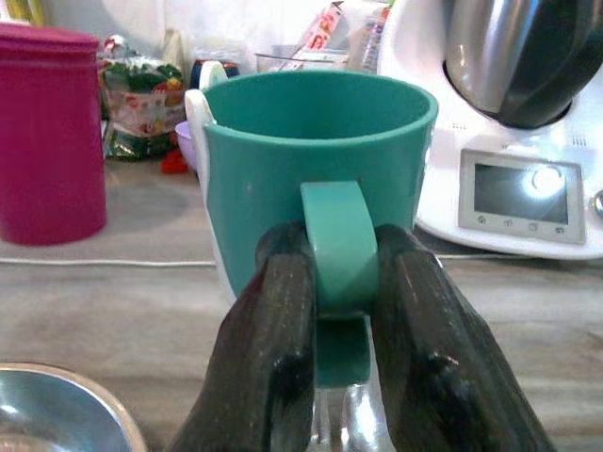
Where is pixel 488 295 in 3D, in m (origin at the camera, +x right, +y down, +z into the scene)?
(0.156, 0.060, 0.315)

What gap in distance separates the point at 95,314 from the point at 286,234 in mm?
215

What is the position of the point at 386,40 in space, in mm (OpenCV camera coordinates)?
(96, -205, 425)

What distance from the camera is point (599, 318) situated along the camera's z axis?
29.9cm

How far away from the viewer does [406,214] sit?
12.1 centimetres

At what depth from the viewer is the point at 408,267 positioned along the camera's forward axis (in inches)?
2.73

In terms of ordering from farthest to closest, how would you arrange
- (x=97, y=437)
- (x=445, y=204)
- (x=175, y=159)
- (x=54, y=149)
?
(x=175, y=159)
(x=445, y=204)
(x=54, y=149)
(x=97, y=437)

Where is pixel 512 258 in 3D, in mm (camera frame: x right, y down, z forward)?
(211, 35, 378)

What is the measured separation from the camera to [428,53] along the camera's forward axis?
433 mm

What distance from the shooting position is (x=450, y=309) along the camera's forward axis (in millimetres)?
63

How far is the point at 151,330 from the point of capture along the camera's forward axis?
0.788 feet

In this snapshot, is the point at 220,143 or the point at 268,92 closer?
the point at 220,143

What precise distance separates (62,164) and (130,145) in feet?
0.742

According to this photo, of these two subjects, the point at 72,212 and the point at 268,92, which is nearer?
the point at 268,92

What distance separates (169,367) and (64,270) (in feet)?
0.447

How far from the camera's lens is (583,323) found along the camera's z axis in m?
0.292

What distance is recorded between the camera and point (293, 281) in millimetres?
69

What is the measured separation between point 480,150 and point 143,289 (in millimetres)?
339

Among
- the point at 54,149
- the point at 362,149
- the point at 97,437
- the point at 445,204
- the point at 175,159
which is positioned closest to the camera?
the point at 362,149

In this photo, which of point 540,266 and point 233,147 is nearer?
point 233,147

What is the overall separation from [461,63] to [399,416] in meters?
0.440

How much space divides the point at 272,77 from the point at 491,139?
0.310 metres

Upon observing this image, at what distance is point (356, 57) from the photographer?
22.46 inches
